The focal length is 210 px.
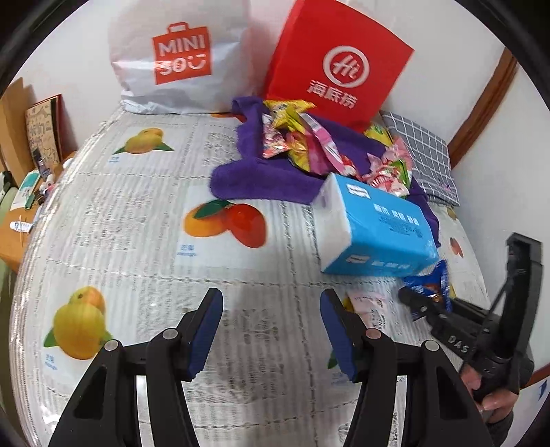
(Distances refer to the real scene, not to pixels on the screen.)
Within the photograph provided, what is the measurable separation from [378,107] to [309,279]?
1.247ft

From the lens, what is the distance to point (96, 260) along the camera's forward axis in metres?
0.14

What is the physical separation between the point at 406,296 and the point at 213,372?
0.19 m

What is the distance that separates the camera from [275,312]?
167 mm

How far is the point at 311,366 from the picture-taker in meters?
0.15

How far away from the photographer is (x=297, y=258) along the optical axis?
0.668ft

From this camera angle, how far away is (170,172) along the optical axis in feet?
0.70

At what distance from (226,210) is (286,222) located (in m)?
0.07

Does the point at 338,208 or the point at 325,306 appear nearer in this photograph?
the point at 325,306

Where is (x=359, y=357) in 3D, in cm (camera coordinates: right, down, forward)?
(3.3, 4.4, 6.5)

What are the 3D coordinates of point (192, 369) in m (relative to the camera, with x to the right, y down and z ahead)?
(-0.029, 0.048, 0.063)

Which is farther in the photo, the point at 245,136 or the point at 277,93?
the point at 277,93

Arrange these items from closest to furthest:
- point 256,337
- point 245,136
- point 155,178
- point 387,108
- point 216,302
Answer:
point 216,302 < point 256,337 < point 155,178 < point 245,136 < point 387,108

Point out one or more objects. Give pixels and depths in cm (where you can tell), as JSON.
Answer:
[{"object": "white MINISO bag", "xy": [179, 58]}, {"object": "purple towel", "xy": [261, 179], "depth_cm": 20.9}, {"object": "red paper bag", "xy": [337, 62], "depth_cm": 25.2}, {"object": "wooden side table", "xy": [14, 237]}, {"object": "grey checked cloth", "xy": [423, 155], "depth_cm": 43.5}, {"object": "dark blue snack packet", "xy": [430, 282], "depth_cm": 17.9}]

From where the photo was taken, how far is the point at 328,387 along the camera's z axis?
0.452 ft

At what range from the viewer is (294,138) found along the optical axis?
253mm

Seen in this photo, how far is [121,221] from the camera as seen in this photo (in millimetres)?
165

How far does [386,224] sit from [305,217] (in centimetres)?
9.0
